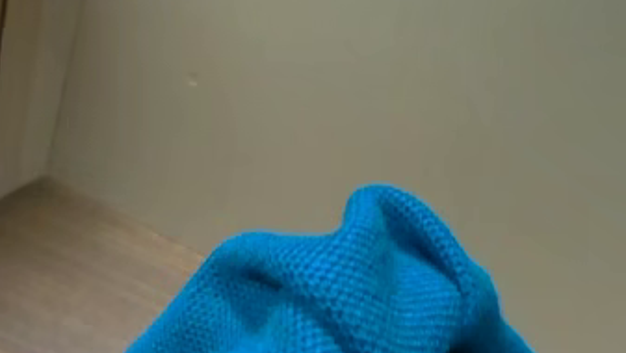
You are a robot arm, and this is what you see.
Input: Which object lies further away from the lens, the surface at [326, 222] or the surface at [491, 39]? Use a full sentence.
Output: Of the surface at [326, 222] and the surface at [491, 39], the one sitting further away is the surface at [326, 222].
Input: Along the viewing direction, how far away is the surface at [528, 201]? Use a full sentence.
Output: The distance from the camera to the surface at [528, 201] is 706 mm.
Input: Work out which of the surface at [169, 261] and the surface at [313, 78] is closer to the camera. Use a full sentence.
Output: The surface at [169, 261] and the surface at [313, 78] differ in depth, and the closer of them is the surface at [313, 78].
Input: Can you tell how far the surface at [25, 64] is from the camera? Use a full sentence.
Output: In this image, the depth of the surface at [25, 64] is roughly 810 mm.
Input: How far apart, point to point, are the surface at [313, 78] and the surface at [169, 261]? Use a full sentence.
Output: distance from the surface at [313, 78] to the surface at [169, 261] is roughly 353 mm
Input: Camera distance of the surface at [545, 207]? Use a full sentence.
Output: Seen from the camera, the surface at [545, 207] lies at a depth of 701 mm.
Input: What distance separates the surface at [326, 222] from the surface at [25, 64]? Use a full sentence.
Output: Measured in 3D, the distance from the surface at [326, 222] to the surface at [25, 64] is 436 mm.
